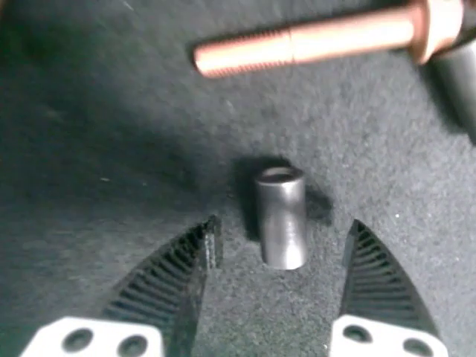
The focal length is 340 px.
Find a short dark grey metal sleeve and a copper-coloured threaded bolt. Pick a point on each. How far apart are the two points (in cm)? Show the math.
Short dark grey metal sleeve: at (281, 216), depth ≈ 12.4 cm
Copper-coloured threaded bolt: at (312, 41), depth ≈ 11.2 cm
Gap in the image plane ≈ 6.0 cm
Depth gap = 12.4 − 11.2 = 1.2 cm
Distance = √(gap in the image plane² + depth gap²) = √(6.0² + 1.2²) = 6.1 cm
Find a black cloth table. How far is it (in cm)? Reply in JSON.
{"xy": [89, 149], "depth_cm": 13.7}
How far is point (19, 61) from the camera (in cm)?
12.7
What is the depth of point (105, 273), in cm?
15.6
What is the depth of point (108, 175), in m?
0.140
